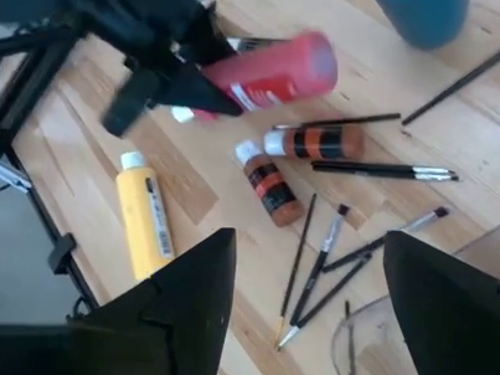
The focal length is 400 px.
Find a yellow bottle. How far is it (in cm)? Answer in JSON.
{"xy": [150, 247], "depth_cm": 46.9}
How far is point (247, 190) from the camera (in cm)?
46.4
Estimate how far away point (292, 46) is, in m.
0.325
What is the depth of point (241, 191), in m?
0.469
